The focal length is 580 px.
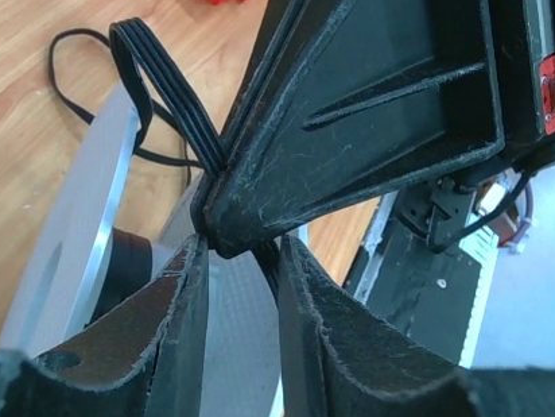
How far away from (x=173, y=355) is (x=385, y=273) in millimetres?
417

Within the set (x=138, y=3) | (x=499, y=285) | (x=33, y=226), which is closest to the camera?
(x=33, y=226)

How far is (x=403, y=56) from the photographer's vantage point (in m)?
0.151

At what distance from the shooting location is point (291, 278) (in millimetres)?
113

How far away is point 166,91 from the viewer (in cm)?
13.9

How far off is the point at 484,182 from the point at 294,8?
0.488 meters

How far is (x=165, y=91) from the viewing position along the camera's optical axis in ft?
0.455

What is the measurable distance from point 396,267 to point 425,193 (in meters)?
0.083

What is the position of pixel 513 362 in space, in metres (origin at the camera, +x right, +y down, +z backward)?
(0.204, 0.132, -0.519)

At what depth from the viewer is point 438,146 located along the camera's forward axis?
159mm

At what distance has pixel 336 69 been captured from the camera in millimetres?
141

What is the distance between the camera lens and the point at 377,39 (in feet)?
0.476

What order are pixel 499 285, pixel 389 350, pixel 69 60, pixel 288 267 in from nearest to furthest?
pixel 389 350, pixel 288 267, pixel 69 60, pixel 499 285

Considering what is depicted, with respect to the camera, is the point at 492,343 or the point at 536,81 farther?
the point at 492,343

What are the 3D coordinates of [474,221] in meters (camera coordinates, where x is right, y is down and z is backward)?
(0.183, 0.012, -0.552)

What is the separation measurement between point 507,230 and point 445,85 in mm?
465

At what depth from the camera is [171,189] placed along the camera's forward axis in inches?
15.96

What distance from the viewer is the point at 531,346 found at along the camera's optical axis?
0.541m

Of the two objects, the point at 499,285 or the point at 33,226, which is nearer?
the point at 33,226

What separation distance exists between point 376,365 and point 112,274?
0.509ft

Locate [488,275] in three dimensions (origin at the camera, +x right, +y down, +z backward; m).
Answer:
(0.191, 0.061, -0.544)

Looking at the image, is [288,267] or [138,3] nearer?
[288,267]

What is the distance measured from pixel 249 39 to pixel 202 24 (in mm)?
46
